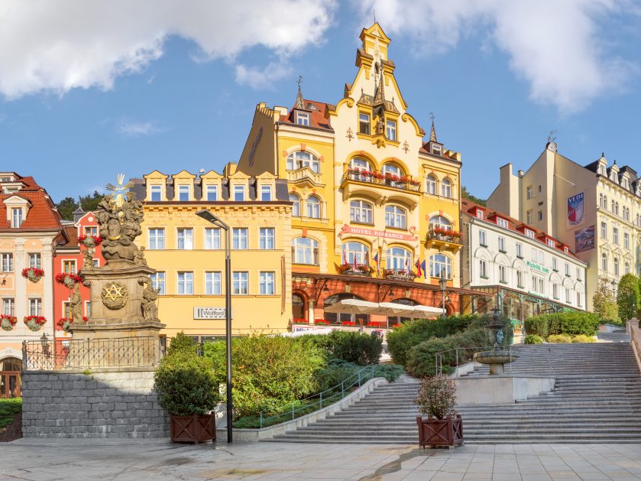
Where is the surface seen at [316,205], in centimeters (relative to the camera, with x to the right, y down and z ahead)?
(-24, -227, 4902)

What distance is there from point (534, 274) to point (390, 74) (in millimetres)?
20901

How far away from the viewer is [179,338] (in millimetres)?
37375

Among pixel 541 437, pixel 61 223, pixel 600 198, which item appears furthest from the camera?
pixel 600 198

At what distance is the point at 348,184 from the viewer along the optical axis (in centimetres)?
4944

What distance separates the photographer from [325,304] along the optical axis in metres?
48.2

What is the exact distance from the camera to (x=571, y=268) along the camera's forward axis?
67.9 metres

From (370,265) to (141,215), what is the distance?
2358 centimetres

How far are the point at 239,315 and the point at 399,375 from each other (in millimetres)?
15147

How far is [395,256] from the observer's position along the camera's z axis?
5173 centimetres

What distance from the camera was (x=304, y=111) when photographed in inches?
1980

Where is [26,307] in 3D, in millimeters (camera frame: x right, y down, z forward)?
(-18637, 4213, 48650)

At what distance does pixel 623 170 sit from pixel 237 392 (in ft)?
207

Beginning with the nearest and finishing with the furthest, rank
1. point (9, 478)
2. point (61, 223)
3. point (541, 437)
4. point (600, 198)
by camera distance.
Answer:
1. point (9, 478)
2. point (541, 437)
3. point (61, 223)
4. point (600, 198)

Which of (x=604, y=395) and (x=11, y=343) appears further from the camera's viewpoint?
(x=11, y=343)

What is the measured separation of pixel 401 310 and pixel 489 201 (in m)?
34.4

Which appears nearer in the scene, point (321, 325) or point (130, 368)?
point (130, 368)

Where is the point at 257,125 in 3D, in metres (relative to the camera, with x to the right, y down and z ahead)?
(-4.51, -8.16, 54.20)

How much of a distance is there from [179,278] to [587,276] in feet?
137

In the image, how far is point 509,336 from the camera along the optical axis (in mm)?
35127

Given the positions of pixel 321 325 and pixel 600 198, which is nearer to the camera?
pixel 321 325

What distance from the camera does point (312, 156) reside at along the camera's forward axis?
49.4 metres

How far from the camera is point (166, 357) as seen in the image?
27681 mm
